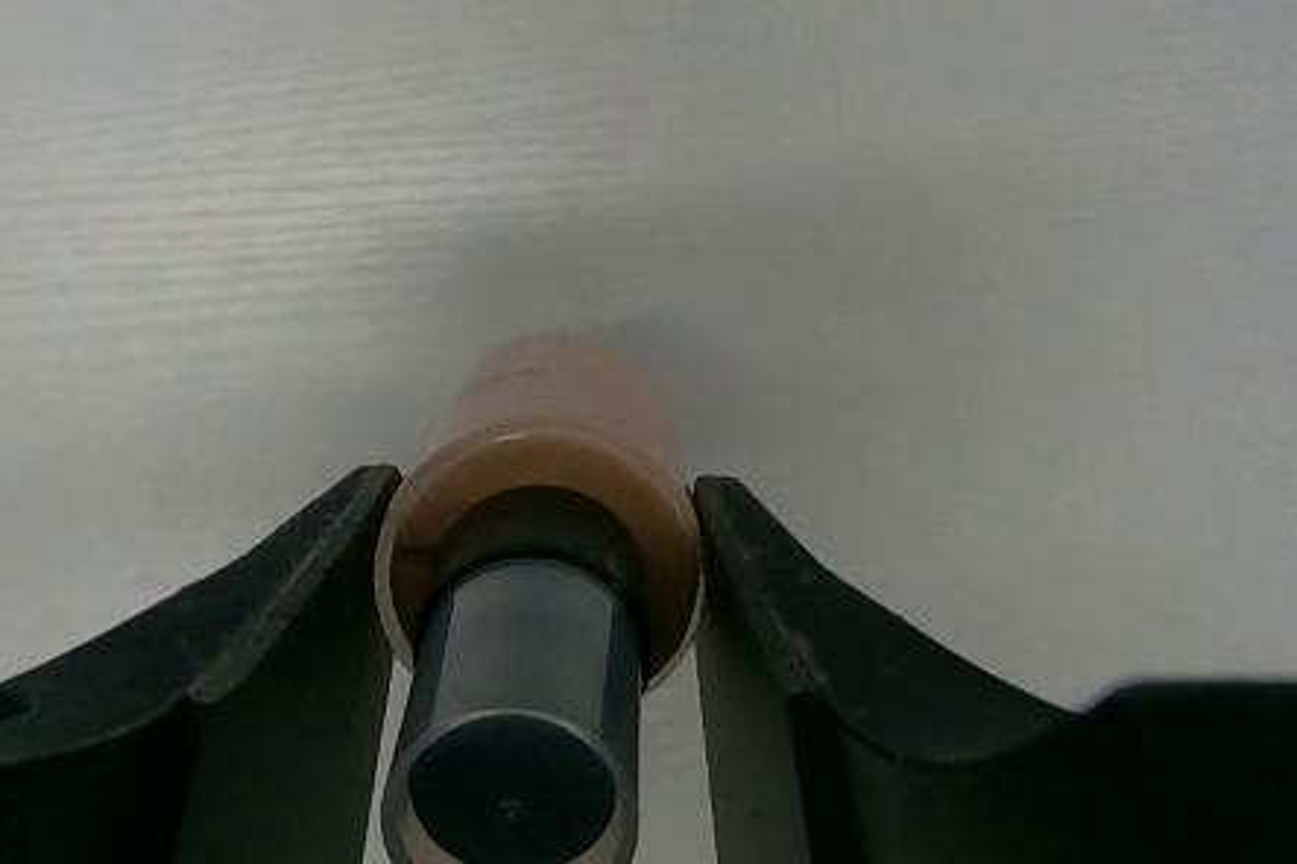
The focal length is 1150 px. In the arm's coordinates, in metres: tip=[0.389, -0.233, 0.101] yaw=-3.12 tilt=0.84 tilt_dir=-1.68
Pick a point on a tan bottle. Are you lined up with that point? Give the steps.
Tan bottle: pixel (540, 414)
Spot straight below the gripper: (547, 499)
Gap right in the picture ≈ -0.004 m
Gap up in the picture ≈ 0.014 m
Picture right, in the arm's axes = (cos(yaw), sin(yaw)) = (cos(-3.12), sin(-3.12)) = (-1.000, -0.022)
Picture up, in the arm's axes = (-sin(yaw), cos(yaw)) = (0.022, -1.000)
Move = gap right × picture right + gap up × picture up = -0.004 × (-1.000, -0.022) + 0.014 × (0.022, -1.000) = (0.004, -0.014) m
Goal = tip + move = (0.389, -0.233) + (0.004, -0.014) = (0.393, -0.247) m
Distance to move = √(0.004² + (-0.014)²) = 0.015 m
Lined up (within 0.02 m)? 0.015 < 0.02, so yes
